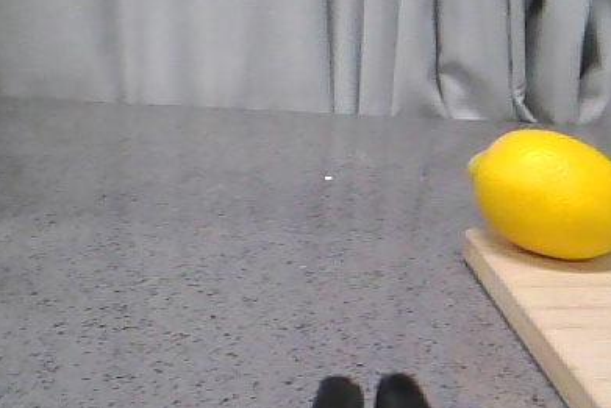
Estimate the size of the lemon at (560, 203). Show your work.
True span ≈ 7.6 cm
Edges: (513, 132), (595, 256)
Span in pixels = √((595 - 513)² + (256 - 132)²) = 149 px
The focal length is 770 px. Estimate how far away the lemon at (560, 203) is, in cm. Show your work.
Distance from the camera = focal length · true span / span in pixels = 770 · 7.6 / 149 = 39.3 cm
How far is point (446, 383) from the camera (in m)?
0.325
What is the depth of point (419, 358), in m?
0.341
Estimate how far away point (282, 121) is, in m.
0.710
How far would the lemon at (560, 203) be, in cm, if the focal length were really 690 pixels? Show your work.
Distance from the camera = focal length · true span / span in pixels = 690 · 7.6 / 149 = 35.2 cm
